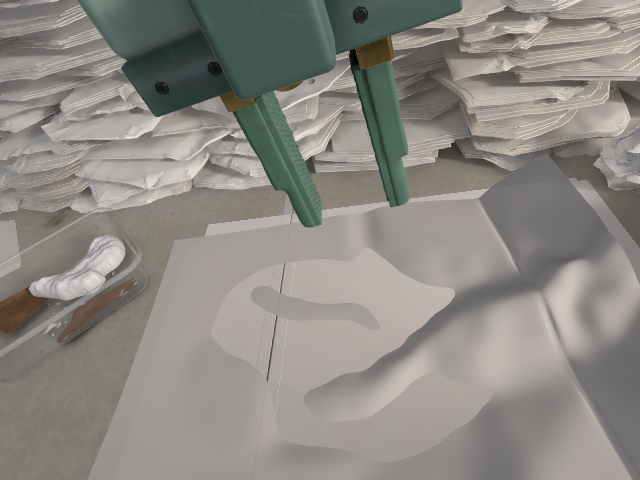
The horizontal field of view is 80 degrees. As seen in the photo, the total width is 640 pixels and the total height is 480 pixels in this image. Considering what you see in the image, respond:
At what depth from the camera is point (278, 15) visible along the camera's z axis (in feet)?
0.319

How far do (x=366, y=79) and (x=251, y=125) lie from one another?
0.163 feet

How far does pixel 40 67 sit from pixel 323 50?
0.481 meters

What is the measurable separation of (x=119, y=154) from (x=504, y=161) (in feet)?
1.458

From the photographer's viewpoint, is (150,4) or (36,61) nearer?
(150,4)

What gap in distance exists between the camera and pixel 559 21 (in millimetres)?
353

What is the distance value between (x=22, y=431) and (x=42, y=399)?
0.024 m

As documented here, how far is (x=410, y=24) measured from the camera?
0.390 feet

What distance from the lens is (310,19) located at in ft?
0.321

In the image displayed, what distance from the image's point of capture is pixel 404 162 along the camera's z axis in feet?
1.371

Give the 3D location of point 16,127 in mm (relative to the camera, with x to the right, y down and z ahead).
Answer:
(-393, -146, 494)

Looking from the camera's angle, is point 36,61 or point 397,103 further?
point 36,61

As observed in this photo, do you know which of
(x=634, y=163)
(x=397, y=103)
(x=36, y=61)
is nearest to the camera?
(x=397, y=103)

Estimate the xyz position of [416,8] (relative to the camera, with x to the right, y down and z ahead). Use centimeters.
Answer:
(2.9, -7.0, 11.6)

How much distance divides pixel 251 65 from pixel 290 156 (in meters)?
0.065

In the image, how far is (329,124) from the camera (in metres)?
0.443

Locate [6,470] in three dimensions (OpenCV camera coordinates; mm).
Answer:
(-225, 165, 273)

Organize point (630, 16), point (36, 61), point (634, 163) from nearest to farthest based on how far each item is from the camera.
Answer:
point (634, 163) < point (630, 16) < point (36, 61)

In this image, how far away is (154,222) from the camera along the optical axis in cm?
43.9

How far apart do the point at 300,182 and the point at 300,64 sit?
0.077 m

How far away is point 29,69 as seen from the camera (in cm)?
43.6

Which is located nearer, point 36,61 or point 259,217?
point 259,217

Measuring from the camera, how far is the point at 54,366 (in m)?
0.328
